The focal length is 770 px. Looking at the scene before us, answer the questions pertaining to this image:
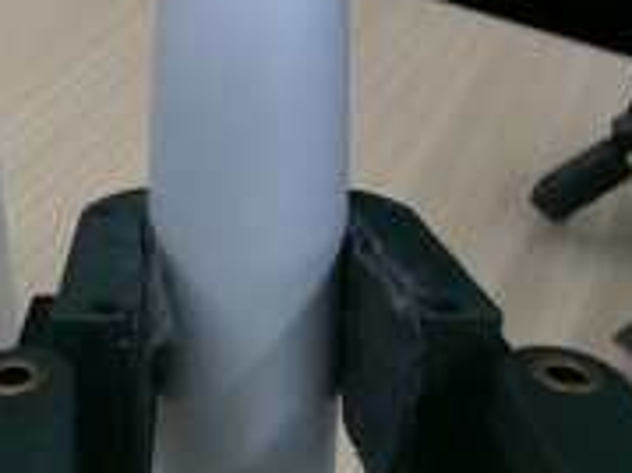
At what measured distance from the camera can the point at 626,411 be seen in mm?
70

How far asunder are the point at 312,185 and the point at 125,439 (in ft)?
0.12

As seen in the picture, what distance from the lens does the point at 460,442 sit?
0.08 m

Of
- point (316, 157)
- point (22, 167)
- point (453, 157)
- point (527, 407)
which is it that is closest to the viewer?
point (527, 407)

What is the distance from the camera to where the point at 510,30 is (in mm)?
491

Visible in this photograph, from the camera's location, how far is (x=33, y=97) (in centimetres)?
38.1

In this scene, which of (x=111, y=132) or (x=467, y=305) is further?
(x=111, y=132)

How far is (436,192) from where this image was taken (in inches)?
14.98

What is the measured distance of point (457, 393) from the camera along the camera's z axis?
0.08 meters

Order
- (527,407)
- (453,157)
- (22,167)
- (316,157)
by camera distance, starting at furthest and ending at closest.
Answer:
1. (453,157)
2. (22,167)
3. (316,157)
4. (527,407)

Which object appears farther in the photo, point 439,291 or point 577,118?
point 577,118

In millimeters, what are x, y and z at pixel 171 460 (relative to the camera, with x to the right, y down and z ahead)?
(-18, 28, 96)

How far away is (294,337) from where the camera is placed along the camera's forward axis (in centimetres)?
9.3

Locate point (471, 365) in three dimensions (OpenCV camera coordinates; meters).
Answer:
(0.015, 0.012, 0.079)

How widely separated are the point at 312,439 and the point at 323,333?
0.01 meters

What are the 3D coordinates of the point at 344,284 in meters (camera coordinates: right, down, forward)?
(0.003, 0.006, 0.098)

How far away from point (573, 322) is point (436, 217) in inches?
2.88

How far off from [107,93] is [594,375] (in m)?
0.36

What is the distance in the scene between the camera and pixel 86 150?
0.36 meters

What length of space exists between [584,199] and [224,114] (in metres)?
0.30

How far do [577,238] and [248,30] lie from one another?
1.036 ft

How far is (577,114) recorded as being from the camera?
1.445 ft
